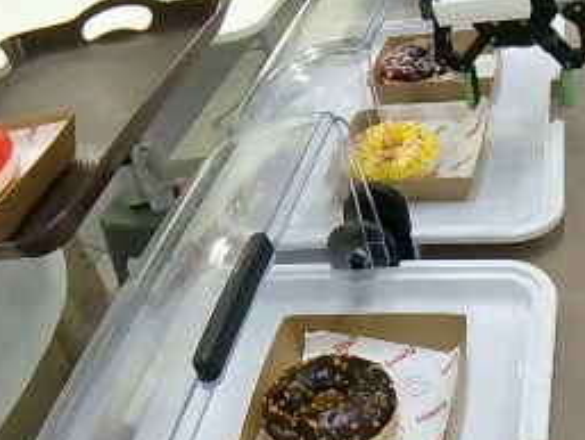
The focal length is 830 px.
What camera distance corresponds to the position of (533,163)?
75.1 centimetres

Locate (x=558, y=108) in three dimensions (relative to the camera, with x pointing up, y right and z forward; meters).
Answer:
(0.122, 0.277, 0.835)

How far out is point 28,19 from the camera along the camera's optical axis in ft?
5.270

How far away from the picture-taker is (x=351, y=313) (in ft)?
2.082

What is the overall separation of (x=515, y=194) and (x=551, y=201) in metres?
0.053

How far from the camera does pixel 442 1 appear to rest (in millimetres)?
622

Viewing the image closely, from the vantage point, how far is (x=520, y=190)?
723 mm

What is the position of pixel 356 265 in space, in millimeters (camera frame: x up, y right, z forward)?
(-35, 49, 642)

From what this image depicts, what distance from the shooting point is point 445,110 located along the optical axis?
865 millimetres

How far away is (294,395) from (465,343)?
127 millimetres

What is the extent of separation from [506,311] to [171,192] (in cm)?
124.6

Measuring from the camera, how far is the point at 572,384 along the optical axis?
21.36 inches

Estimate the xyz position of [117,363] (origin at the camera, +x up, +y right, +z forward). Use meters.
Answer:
(-0.072, -0.092, 0.418)

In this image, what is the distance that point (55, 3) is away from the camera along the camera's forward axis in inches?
64.86

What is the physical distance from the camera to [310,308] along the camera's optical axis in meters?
0.644
